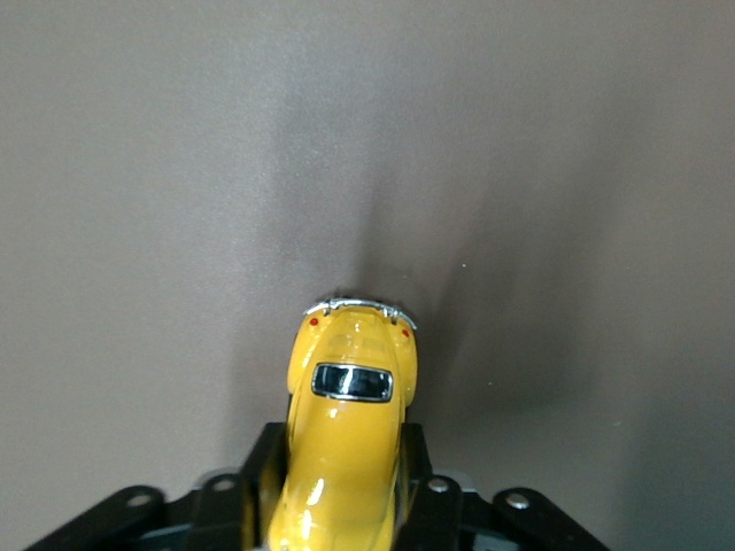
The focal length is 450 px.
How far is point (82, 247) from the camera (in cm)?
16.9
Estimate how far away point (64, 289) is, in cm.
17.1
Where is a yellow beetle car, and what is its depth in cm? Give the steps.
Pixel: (353, 366)
Edge pixels: (287, 421), (399, 434)
Size in pixels = sqrt((399 - 287)^2 + (434 - 421)^2) = 113 px
Physical size ≈ 3.8 cm
Depth = focal length * physical size / size in pixels = 450 * 3.8 / 113 = 15.1 cm
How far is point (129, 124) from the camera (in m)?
0.161
